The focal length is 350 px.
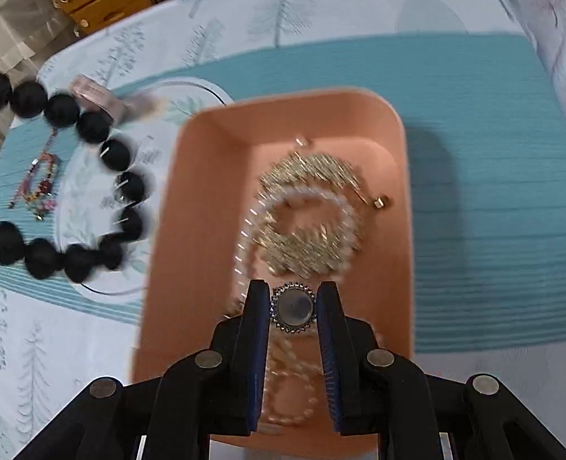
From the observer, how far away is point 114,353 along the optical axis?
0.213m

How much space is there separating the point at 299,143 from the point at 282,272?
0.084 metres

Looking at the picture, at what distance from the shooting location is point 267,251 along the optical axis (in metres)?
0.192

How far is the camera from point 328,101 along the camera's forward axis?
0.180m

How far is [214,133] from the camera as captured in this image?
0.692 ft

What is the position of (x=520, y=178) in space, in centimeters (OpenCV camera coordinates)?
(14.1, -2.9, 16.8)

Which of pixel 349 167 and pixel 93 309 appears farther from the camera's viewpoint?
pixel 93 309

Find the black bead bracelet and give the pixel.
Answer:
[50,183]

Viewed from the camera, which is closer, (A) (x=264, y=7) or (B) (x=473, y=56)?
(B) (x=473, y=56)

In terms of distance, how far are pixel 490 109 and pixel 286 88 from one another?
0.485 feet

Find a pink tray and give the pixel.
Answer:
(394, 138)

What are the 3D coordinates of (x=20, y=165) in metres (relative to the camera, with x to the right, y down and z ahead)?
(-0.341, -0.077, 0.346)

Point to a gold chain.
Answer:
(312, 169)

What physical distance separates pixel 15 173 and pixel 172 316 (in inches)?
13.86

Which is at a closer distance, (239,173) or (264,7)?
(239,173)

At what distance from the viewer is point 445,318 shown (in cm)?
16.0

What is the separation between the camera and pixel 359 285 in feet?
0.581

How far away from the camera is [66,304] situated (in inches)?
9.51

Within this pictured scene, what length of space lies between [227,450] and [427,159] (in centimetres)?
20.8

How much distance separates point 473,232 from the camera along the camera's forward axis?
16.9 centimetres

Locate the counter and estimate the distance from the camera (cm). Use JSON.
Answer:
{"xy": [473, 172], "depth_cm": 17.9}
